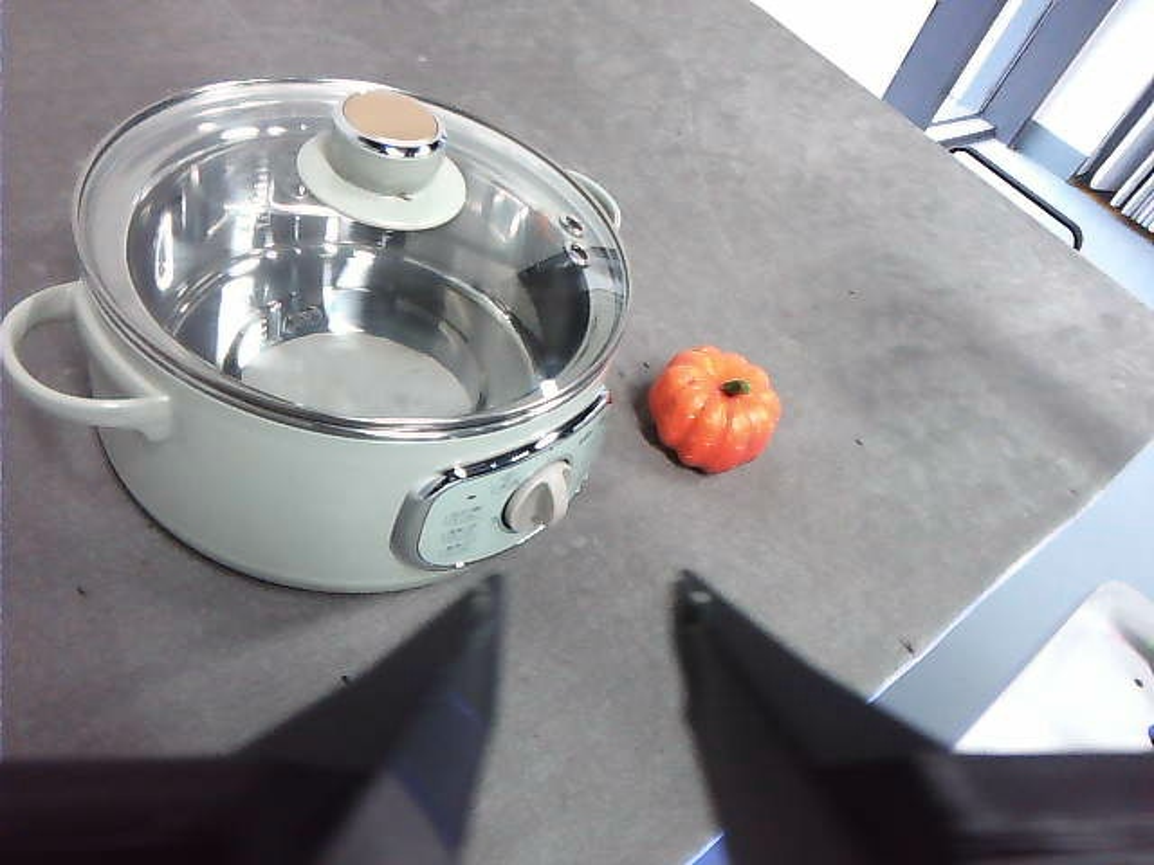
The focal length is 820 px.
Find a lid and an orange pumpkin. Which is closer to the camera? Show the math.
Lid: pixel (343, 256), depth ~ 45.4 cm
Orange pumpkin: pixel (714, 406), depth ~ 50.6 cm
Compare the depths: 45.4 < 50.6
Closer to the camera: lid
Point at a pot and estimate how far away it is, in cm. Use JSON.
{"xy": [347, 301], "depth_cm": 47.8}
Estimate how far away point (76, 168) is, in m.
0.542
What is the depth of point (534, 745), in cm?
38.9
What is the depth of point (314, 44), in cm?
72.7
